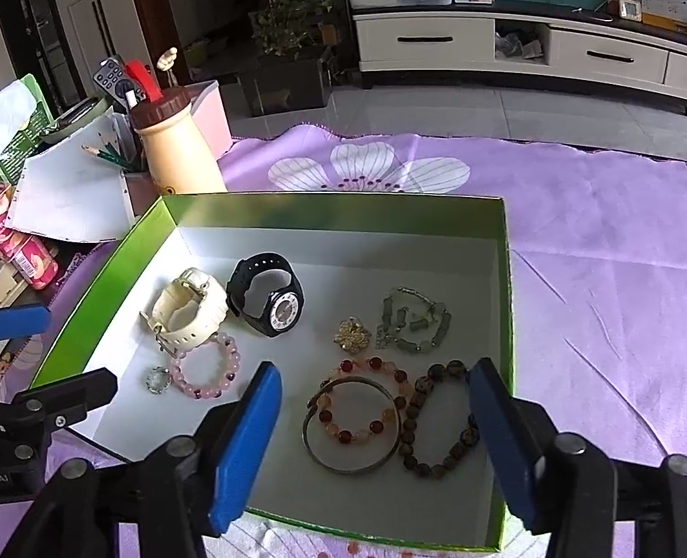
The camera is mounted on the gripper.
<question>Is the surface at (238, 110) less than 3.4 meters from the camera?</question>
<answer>yes</answer>
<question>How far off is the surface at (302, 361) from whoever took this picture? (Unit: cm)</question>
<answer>Maybe 26.5 centimeters.</answer>
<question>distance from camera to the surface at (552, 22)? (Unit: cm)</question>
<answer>The depth is 122.7 centimeters.</answer>
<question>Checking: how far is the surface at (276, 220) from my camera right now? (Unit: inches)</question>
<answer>Depth: 11.8 inches.</answer>
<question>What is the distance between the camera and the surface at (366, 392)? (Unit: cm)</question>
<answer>Around 24.0 centimeters.</answer>
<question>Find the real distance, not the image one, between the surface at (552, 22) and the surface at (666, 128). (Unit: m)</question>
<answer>I get 0.686 meters.</answer>
